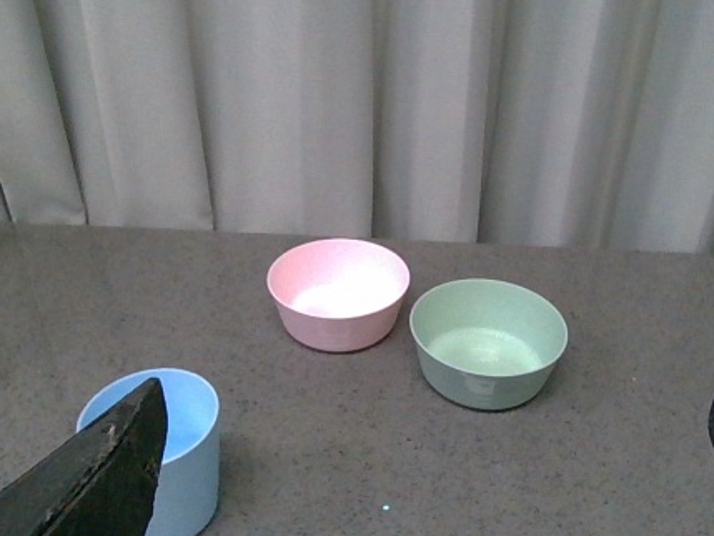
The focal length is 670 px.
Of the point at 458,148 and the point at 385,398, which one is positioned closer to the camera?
the point at 385,398

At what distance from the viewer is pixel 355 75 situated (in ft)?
2.029

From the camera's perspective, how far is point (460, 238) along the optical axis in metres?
0.710

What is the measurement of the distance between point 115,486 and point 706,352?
56.9 centimetres

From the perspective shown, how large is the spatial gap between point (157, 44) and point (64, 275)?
9.45 inches

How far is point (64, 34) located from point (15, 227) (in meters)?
0.228

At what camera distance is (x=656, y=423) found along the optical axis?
0.479 m

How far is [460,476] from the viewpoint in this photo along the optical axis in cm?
44.0

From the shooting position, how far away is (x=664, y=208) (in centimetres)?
69.3

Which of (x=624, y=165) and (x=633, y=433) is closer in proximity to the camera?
(x=633, y=433)

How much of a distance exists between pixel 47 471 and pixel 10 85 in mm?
648

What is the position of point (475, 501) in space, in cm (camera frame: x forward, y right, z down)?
(42.4, 7.5, 14.9)

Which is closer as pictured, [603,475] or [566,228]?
[603,475]

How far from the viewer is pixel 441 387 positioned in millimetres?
493

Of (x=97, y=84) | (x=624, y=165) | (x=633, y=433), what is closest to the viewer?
(x=633, y=433)

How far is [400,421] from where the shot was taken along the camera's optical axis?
48.3 centimetres

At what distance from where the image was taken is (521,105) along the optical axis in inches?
25.82

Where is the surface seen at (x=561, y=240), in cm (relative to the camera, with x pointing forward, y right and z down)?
(70.6, 22.0, -3.0)

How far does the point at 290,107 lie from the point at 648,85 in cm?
35.5

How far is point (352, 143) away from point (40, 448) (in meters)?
0.379

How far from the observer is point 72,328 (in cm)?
57.8

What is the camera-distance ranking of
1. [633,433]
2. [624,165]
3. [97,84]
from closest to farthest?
[633,433]
[97,84]
[624,165]

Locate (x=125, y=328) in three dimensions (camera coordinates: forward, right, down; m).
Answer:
(0.577, -0.200, 0.052)
